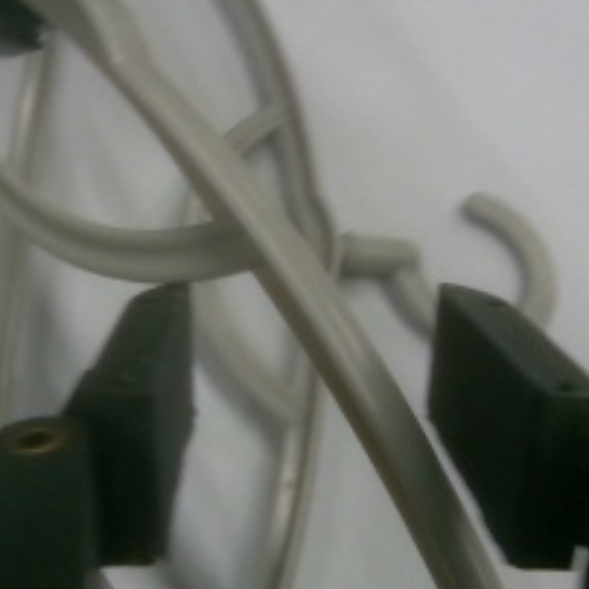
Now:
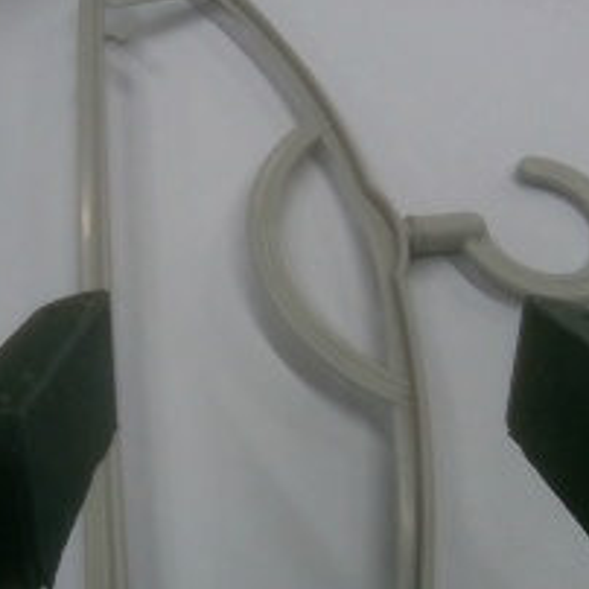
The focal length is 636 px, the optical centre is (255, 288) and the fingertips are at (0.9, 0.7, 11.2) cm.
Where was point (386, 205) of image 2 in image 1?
[327, 215]
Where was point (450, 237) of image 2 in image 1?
[383, 262]
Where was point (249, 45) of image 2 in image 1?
[229, 10]
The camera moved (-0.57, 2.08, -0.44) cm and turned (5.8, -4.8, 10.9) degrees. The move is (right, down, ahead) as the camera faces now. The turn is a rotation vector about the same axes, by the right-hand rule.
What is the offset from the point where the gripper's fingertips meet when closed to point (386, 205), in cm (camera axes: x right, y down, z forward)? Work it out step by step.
In image 1: (327, 215)
Lens distortion: small
With the camera's turn undone = (327, 215) rotated by (-5.8, 4.8, -10.9) degrees = (371, 261)
Parallax in y = 261 - 205 = 56 px
Pixels from centre = 261 - 288 = -27 px
Depth = (focal length * move down - pixels from centre * move ahead) / parallax = (636 * 2.08 - (-27) * (-0.44)) / 56 = (1322.88 - 11.88) / 56 = 1311 / 56 = 23.4 cm
Right of the camera = (x - centre x) * depth / focal length = (386 - 255) * 23.4 / 636 = 4.8 cm
Down from the camera = (y - centre y) * depth / focal length = (205 - 288) * 23.4 / 636 = -3.1 cm
Offset = (right, down, depth) - fingertips = (4.8, -3.1, 23.4) - (0.9, 0.7, 11.2) = (3.9, -3.8, 12.2) cm
If I closed now, would that point be between the fingertips? no
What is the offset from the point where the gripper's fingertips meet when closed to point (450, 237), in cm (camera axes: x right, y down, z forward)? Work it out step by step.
In image 1: (383, 262)
Lens distortion: small
With the camera's turn undone = (383, 262) rotated by (-5.8, 4.8, -10.9) degrees = (438, 297)
Parallax in y = 297 - 237 = 60 px
Pixels from centre = 297 - 288 = 9 px
Depth = (focal length * move down - pixels from centre * move ahead) / parallax = (636 * 2.08 - 9 * (-0.44)) / 60 = (1322.88 - (-3.96)) / 60 = 1326.84 / 60 = 22.1 cm
Right of the camera = (x - centre x) * depth / focal length = (450 - 255) * 22.1 / 636 = 6.8 cm
Down from the camera = (y - centre y) * depth / focal length = (237 - 288) * 22.1 / 636 = -1.8 cm
Offset = (right, down, depth) - fingertips = (6.8, -1.8, 22.1) - (0.9, 0.7, 11.2) = (5.9, -2.5, 10.9) cm
If I closed now, would that point be between the fingertips? no
